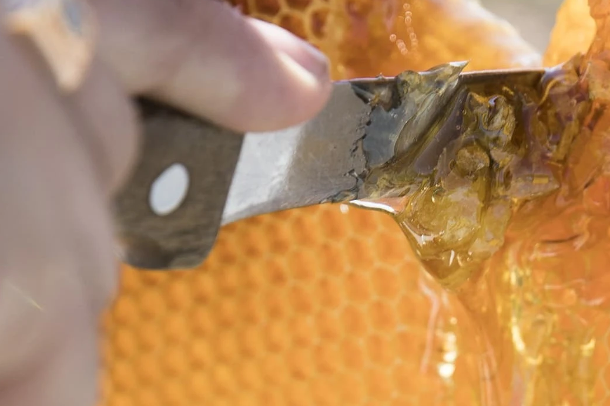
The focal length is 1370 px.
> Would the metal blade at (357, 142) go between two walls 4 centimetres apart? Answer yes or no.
yes
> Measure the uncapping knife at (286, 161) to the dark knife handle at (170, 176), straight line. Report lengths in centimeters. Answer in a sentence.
The direct distance between the uncapping knife at (286, 161) and the dark knife handle at (170, 176) works out to 2.7 centimetres.
